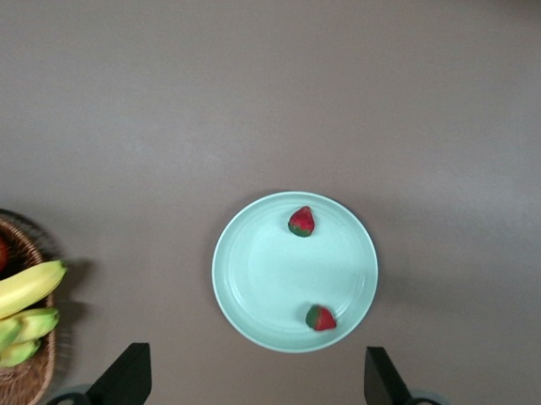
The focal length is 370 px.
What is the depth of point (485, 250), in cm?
45.5
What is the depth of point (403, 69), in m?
0.426
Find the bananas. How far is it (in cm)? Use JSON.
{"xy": [15, 291], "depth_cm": 39.9}
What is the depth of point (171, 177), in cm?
44.9
